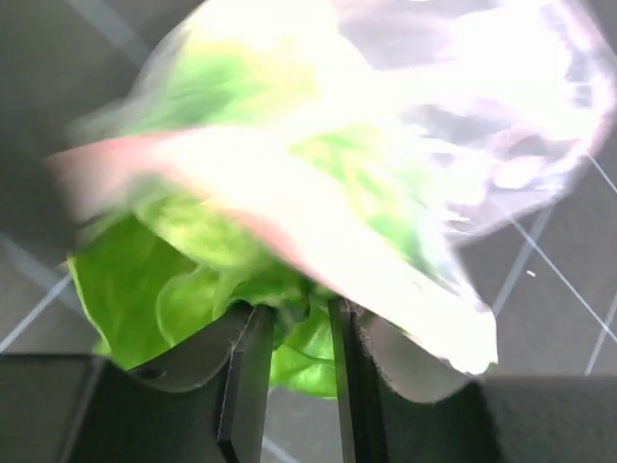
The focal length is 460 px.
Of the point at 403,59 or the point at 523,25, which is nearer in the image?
the point at 403,59

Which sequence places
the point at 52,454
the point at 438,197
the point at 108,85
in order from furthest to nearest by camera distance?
the point at 438,197
the point at 108,85
the point at 52,454

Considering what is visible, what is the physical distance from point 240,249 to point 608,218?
0.356 m

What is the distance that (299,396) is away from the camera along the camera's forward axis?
0.791ft

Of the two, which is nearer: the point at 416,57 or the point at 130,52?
the point at 130,52

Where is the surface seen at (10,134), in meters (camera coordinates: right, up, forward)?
(-0.131, 0.042, 0.202)

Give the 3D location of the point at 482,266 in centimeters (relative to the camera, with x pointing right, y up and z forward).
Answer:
(11.7, -2.4, 31.0)

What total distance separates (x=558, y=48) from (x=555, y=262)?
18.0cm

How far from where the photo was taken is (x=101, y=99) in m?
0.221

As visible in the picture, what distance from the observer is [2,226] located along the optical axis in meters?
0.196

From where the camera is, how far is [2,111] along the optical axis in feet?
0.663

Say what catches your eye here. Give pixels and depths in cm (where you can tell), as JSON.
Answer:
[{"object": "blurred bag", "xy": [462, 112], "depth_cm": 32.2}, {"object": "cabbage", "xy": [156, 301]}]

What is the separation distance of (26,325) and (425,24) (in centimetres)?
30.7

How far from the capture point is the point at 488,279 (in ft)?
1.017

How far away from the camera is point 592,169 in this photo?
377 millimetres

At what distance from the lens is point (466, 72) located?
0.332m

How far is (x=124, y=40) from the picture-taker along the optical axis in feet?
0.751

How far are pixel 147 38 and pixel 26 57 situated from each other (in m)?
0.056
